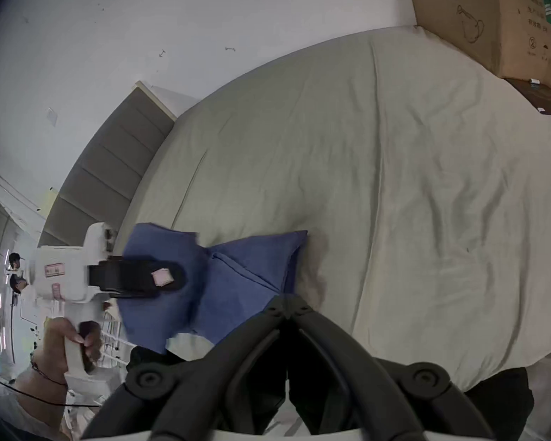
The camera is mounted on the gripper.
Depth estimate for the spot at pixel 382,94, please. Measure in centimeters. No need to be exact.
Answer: approx. 34 centimeters
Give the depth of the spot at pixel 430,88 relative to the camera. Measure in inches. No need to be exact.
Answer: approx. 11 inches
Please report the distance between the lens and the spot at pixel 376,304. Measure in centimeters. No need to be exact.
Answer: approx. 21 centimeters
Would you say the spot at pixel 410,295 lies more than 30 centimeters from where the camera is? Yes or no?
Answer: no
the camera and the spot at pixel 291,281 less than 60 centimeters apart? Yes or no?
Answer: yes
